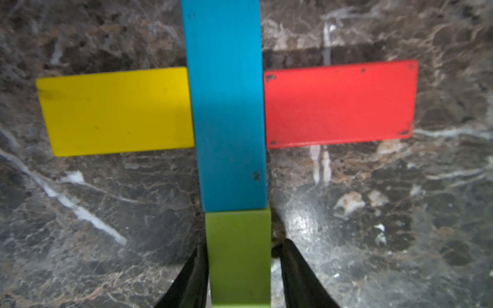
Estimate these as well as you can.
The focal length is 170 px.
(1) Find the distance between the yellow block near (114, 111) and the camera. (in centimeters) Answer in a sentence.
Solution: The range from the camera to the yellow block near (114, 111) is 7 centimeters.
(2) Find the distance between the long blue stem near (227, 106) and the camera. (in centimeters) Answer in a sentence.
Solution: The range from the camera to the long blue stem near (227, 106) is 7 centimeters.
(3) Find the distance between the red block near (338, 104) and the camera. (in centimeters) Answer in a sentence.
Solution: The range from the camera to the red block near (338, 104) is 7 centimeters.
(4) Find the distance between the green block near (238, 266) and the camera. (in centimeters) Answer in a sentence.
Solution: The range from the camera to the green block near (238, 266) is 8 centimeters.
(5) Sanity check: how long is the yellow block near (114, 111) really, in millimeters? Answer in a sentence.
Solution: Measured along its longest side, the yellow block near (114, 111) is about 60 millimeters.
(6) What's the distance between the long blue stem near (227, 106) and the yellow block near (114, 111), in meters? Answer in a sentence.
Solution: The distance separating the long blue stem near (227, 106) and the yellow block near (114, 111) is roughly 0.05 meters.
